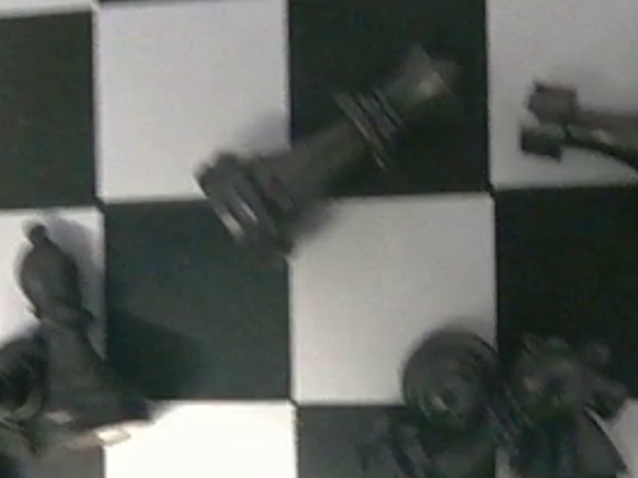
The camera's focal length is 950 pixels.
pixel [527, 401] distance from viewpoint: 12.8 cm
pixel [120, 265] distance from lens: 15.5 cm
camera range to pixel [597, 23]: 14.4 cm
